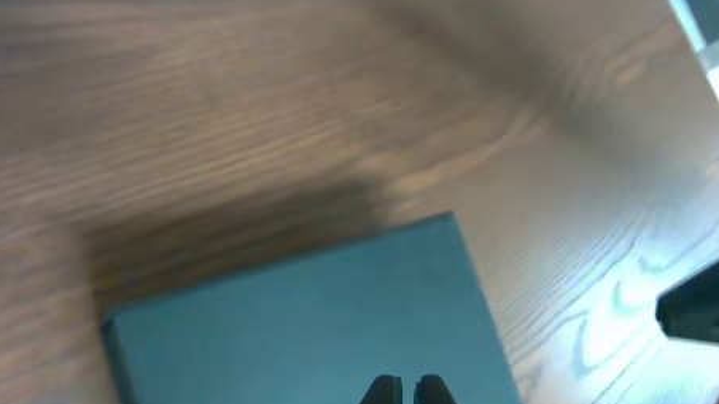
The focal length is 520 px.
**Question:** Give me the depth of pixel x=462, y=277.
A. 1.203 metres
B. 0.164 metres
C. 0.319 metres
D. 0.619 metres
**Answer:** C

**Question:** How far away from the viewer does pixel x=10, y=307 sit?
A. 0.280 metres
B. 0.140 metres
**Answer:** A

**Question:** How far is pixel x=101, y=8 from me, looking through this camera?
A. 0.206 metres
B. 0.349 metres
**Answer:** B

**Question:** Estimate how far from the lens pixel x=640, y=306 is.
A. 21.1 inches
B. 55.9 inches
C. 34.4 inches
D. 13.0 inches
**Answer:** A

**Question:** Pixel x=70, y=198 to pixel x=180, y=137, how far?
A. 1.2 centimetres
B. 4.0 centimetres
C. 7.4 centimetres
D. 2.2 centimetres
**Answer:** C

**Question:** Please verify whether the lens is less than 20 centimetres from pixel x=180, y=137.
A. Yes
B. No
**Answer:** B

